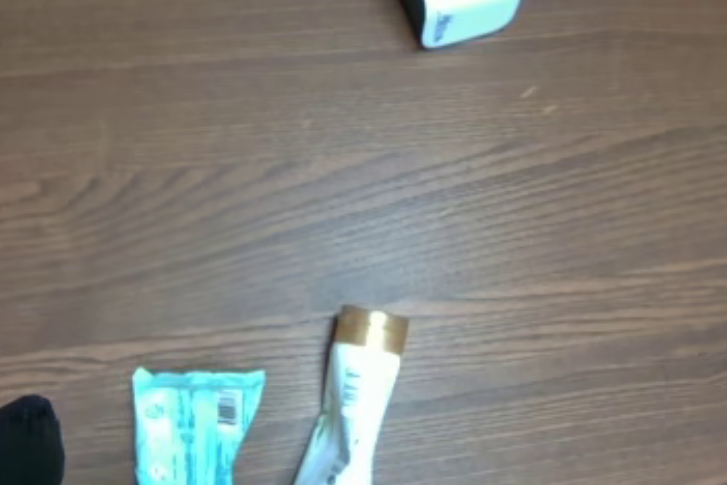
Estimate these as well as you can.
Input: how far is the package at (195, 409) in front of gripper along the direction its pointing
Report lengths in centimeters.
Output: That'd be 26.2 centimeters.
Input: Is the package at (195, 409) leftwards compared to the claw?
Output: Yes
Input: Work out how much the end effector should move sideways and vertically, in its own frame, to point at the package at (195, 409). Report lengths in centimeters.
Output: Shift 13.6 centimeters to the left and 24.6 centimeters down.
